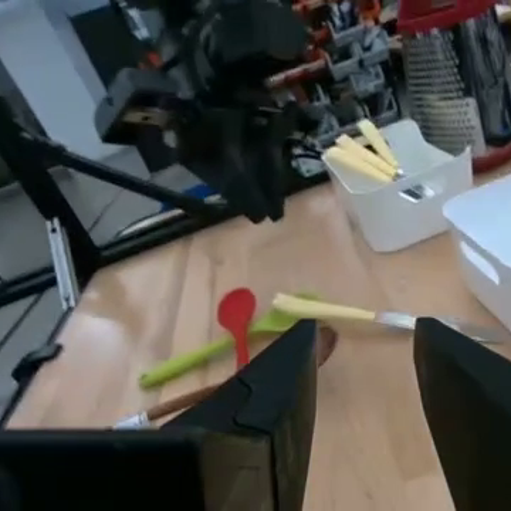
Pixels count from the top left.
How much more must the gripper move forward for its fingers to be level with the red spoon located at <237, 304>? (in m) About 0.339 m, forward only.
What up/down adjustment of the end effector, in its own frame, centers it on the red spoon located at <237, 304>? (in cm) The gripper should go 15.6 cm down.
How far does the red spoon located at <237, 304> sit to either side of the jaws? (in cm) About 9.7 cm to the left.
